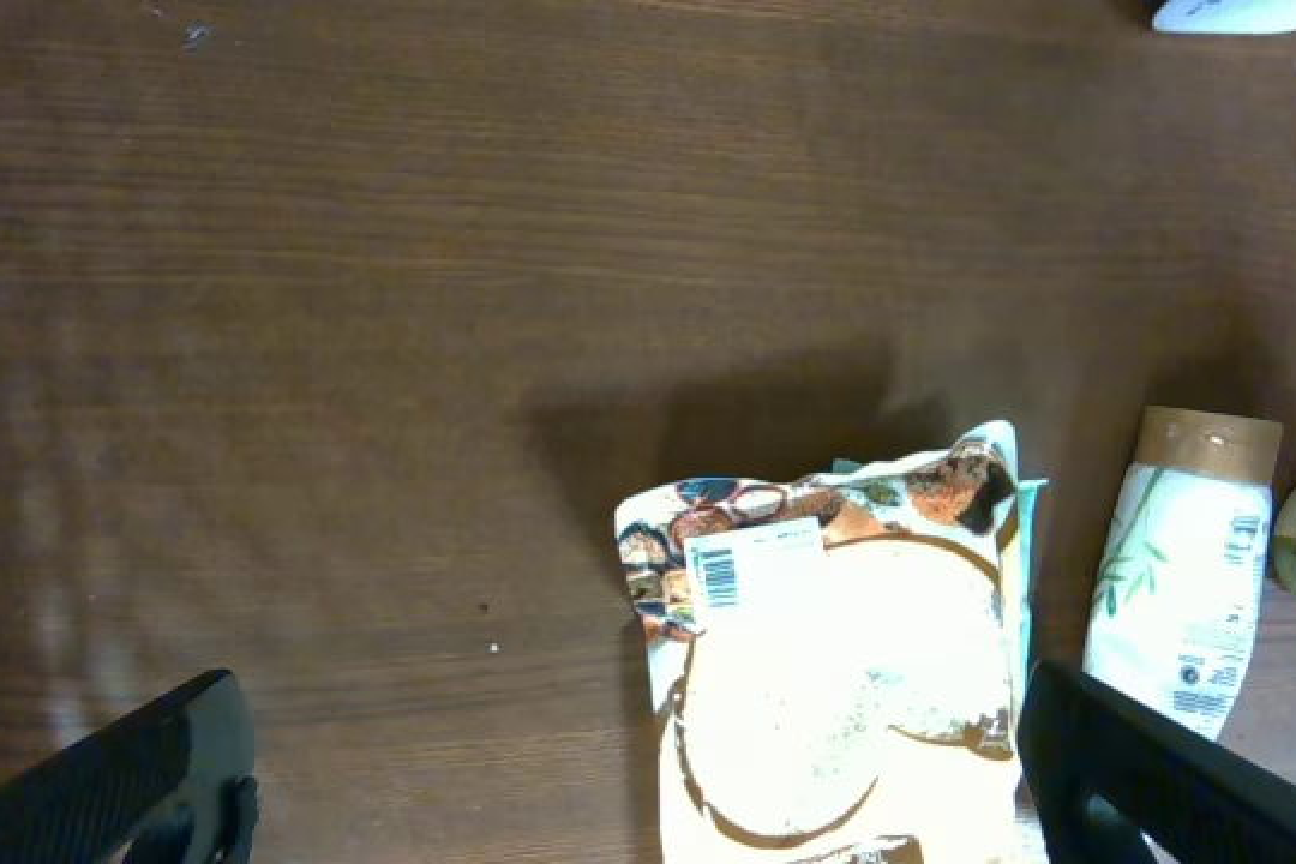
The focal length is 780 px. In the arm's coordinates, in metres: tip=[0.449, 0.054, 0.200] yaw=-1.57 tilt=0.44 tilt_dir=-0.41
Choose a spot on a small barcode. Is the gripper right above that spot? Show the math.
Small barcode: at (716, 562)
Where the gripper would land: (536, 494)
Error right in the image ~ 0.061 m
Error up in the image ~ -0.021 m
Image right, in the arm's axes = (cos(yaw), sin(yaw)) = (cos(-1.57), sin(-1.57)) = (0.001, -1.000)
Image up, in the arm's axes = (-sin(yaw), cos(yaw)) = (1.000, 0.001)
Move = error right * image right + error up * image up = 0.061 * (0.001, -1.000) + (-0.021) * (1.000, 0.001) = (-0.021, -0.061) m
Goal = tip + move = (0.449, 0.054) + (-0.021, -0.061) = (0.428, -0.007) m
Distance to move = sqrt((-0.021)**2 + (-0.061)**2) = 0.065 m
Lined up (within 0.02 m)? 0.065 >= 0.02, so no
